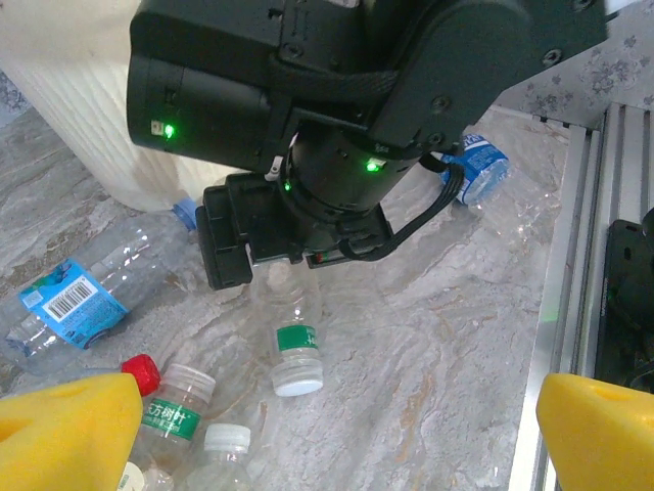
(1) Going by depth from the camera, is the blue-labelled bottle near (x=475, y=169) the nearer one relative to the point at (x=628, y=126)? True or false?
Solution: True
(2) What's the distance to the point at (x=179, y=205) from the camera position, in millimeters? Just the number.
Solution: 393
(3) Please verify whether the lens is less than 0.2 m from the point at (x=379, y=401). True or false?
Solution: False
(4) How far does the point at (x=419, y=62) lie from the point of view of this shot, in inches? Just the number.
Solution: 4.8
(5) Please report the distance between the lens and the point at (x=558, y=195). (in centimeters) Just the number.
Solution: 45.5
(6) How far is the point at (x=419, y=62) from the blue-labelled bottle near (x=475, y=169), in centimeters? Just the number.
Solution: 30.4
